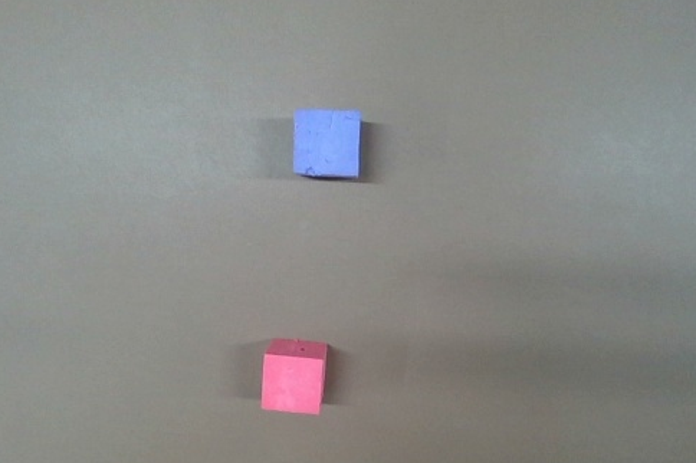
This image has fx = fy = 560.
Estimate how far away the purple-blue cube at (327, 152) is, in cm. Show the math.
Actual size ≈ 6.0 cm
Edge pixels: (327, 109), (327, 176)
Size in the image = 176 - 109 = 67 px
Depth = focal length * actual size / size in the image = 560 * 6.0 / 67 = 50.1 cm
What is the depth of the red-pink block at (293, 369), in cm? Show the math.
Actual size ≈ 7.6 cm
Edge pixels: (290, 412), (296, 340)
Size in the image = sqrt((296 - 290)^2 + (412 - 340)^2) = 72 px
Depth = focal length * actual size / size in the image = 560 * 7.6 / 72 = 59.1 cm
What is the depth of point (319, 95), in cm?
56.6
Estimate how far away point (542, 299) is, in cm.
59.7
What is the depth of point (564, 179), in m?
0.57
